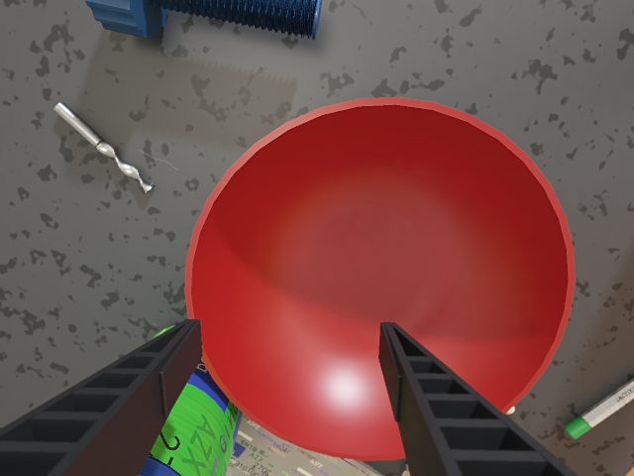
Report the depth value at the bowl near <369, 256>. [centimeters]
22.9cm.

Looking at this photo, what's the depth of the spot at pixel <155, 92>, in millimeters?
211mm.

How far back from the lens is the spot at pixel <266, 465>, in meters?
0.262m.

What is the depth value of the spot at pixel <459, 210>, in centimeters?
21.0cm.

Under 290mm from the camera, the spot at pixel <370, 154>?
Yes.

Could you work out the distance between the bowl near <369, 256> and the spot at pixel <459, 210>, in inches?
2.3in.

